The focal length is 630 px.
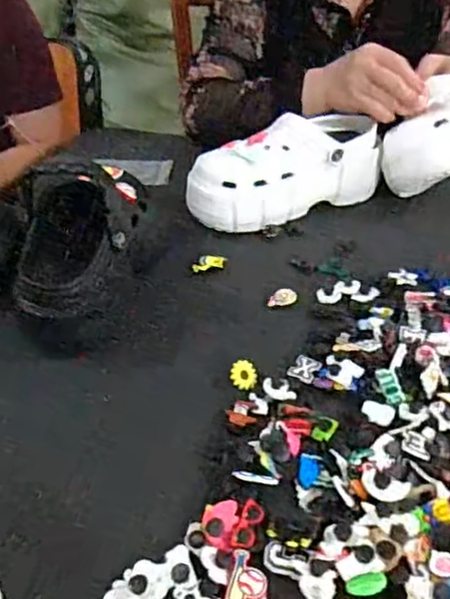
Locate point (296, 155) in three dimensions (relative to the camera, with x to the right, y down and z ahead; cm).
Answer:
(7.8, -15.6, 68.9)

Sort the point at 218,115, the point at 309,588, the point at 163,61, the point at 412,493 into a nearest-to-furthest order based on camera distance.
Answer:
1. the point at 309,588
2. the point at 412,493
3. the point at 218,115
4. the point at 163,61

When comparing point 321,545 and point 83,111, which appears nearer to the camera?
point 321,545

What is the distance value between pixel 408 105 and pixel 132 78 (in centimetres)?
154.1

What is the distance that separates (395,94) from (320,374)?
1.212ft

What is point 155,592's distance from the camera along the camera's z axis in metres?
0.37

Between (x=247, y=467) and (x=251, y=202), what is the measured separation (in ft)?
1.12

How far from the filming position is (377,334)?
53.8 cm

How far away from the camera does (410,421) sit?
47.0cm

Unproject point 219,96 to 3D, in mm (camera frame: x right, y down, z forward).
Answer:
(-8, -269, 840)

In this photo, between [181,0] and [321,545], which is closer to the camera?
[321,545]

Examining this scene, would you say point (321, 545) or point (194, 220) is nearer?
point (321, 545)

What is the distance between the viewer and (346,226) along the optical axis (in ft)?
2.38

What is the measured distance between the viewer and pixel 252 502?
0.40m

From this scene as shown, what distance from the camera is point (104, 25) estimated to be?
6.708 feet

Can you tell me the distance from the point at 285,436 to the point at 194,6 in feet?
3.42

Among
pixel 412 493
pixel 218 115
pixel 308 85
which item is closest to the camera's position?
pixel 412 493

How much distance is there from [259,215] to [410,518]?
387 mm

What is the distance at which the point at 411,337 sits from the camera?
53.7 centimetres

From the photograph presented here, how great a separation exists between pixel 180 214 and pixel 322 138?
0.18 m

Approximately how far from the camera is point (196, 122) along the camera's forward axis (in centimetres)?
87.8

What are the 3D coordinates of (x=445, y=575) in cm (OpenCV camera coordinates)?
(12.8, 16.0, 36.3)

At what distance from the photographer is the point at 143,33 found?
2004 millimetres
